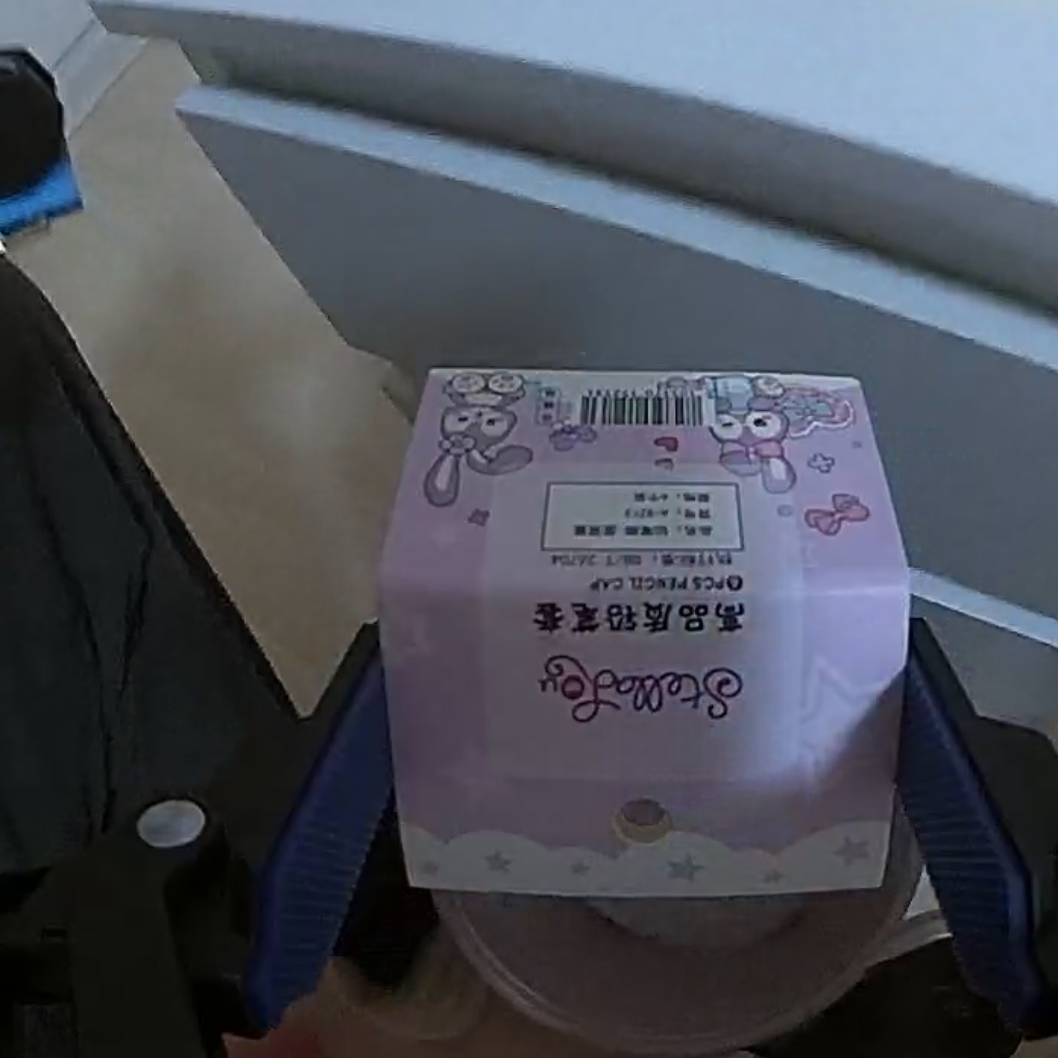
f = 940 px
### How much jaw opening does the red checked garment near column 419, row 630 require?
I can't spot any red checked garment.

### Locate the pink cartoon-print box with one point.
column 644, row 606

